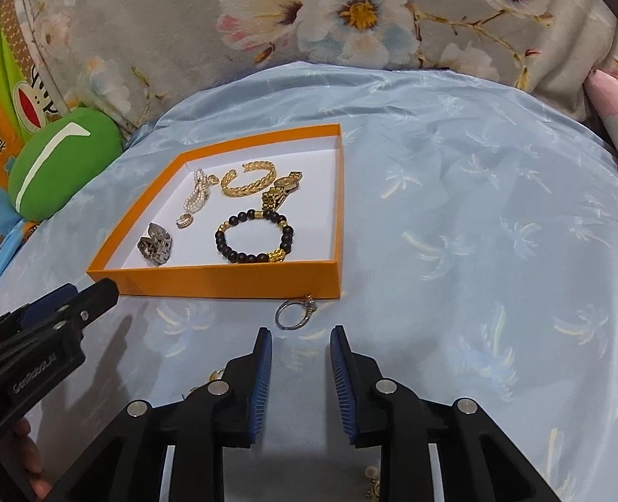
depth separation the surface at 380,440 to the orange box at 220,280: 92 mm
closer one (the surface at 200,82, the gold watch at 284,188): the gold watch at 284,188
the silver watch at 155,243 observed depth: 206 mm
